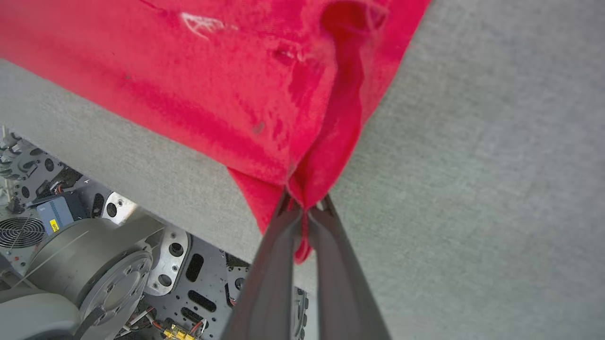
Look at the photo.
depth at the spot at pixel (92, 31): 11.8 centimeters
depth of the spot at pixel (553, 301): 11.2 centimeters
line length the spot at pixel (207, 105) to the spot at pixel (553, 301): 21.0 centimeters
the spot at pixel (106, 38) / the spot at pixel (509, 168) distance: 20.9 centimeters
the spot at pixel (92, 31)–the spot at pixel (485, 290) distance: 25.1 centimeters
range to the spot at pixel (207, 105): 12.0 centimeters
